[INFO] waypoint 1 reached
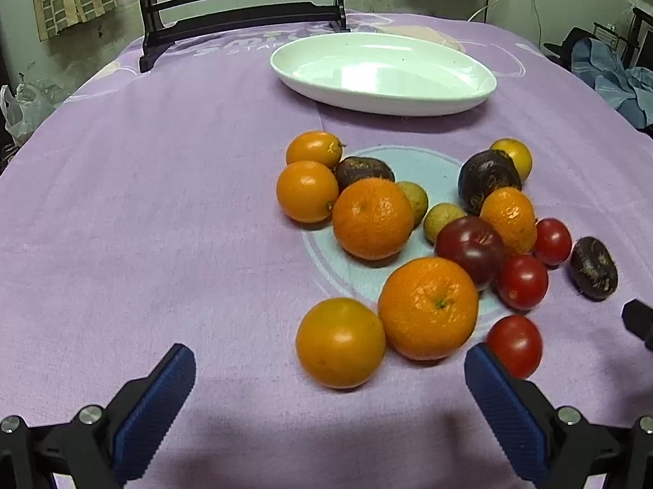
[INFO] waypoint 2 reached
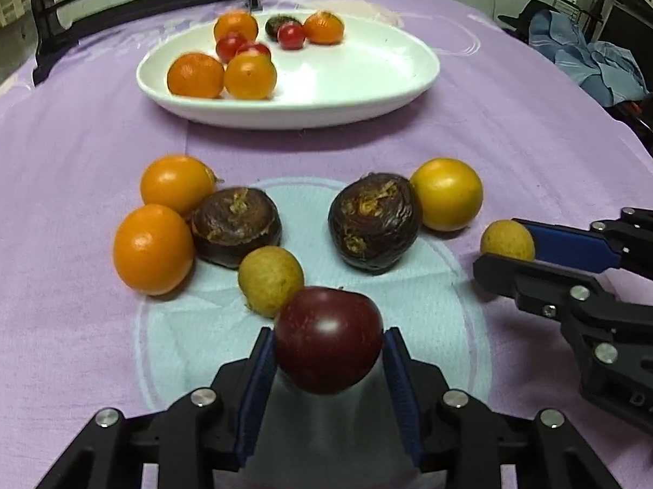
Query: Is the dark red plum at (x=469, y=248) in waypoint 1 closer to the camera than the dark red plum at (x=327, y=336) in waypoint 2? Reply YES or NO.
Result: NO
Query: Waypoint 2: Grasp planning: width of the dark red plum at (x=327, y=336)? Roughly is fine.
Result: 3 cm
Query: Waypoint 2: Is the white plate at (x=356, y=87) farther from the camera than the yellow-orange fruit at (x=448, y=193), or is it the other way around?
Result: the white plate
